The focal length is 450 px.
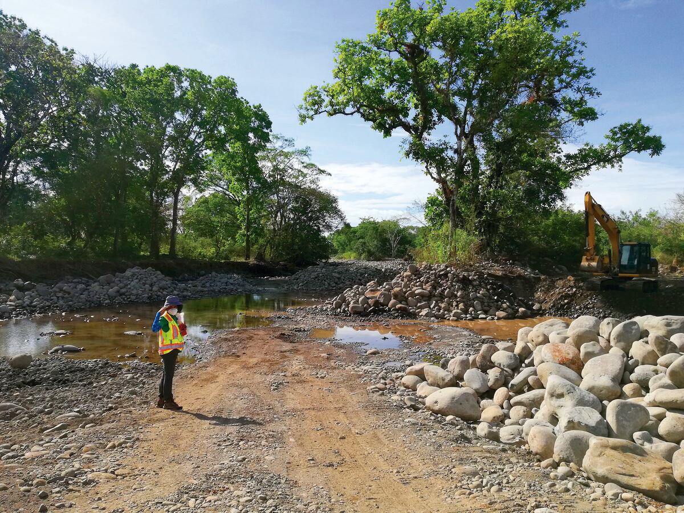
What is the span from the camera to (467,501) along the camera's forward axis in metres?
3.67

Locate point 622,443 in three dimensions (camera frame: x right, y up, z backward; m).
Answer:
(2.67, -1.78, -4.25)

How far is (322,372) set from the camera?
8016 mm

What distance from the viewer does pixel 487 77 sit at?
22906 millimetres

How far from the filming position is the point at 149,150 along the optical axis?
27250mm

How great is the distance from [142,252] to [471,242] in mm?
21596

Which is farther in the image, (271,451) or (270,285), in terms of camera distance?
(270,285)

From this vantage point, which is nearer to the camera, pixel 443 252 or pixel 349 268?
pixel 443 252

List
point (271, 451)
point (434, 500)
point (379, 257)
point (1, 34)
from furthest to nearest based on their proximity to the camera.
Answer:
1. point (379, 257)
2. point (1, 34)
3. point (271, 451)
4. point (434, 500)

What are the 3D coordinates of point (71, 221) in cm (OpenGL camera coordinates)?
(-1422, 184, -2342)

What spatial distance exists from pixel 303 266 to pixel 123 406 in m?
32.4

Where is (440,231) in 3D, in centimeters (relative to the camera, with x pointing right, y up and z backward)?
(498, 126, -2258)

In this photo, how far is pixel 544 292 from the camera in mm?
17547

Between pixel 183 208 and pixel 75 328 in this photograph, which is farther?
pixel 183 208

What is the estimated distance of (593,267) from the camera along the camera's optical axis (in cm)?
1645

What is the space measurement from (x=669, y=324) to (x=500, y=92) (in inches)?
749

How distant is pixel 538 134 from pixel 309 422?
20.6m

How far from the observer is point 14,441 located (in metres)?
4.91

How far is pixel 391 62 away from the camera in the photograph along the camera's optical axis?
79.9 ft

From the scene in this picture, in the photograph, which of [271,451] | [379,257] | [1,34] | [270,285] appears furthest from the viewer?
[379,257]

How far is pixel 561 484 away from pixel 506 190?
20.1 metres

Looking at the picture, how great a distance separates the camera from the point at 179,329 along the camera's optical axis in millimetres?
6152

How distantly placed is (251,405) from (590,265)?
14.9 metres
